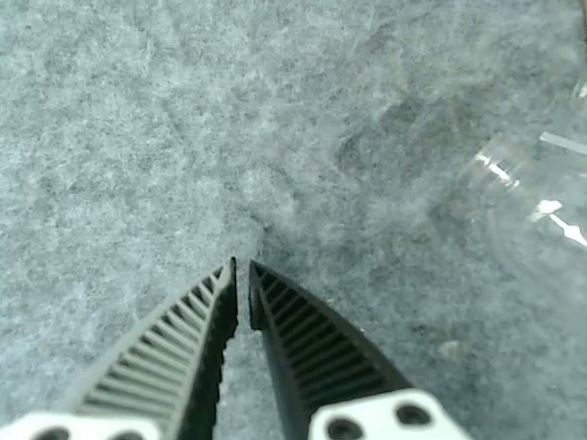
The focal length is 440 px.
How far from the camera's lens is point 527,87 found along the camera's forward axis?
6.12 inches

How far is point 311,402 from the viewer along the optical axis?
8.2 cm

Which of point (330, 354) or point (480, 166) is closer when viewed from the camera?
point (330, 354)

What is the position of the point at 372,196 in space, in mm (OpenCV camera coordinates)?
(27, -8, 148)

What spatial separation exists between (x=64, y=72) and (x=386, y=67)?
0.379ft

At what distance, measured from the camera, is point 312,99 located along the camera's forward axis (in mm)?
156

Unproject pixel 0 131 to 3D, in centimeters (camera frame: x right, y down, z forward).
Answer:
(-10.3, -3.1, 15.5)

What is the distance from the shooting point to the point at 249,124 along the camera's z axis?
0.15m

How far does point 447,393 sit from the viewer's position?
0.446ft

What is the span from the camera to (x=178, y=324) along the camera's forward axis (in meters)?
0.10

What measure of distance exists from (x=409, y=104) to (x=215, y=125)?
68 millimetres

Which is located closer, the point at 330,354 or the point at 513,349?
the point at 330,354

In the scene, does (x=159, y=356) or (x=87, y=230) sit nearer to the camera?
(x=159, y=356)

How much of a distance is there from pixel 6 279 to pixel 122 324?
0.139 feet

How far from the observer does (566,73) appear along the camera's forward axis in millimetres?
154

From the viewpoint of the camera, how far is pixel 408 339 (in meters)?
0.14

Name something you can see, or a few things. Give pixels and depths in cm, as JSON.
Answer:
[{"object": "bottle", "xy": [541, 222], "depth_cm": 14.5}]

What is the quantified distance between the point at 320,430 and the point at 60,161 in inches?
5.10
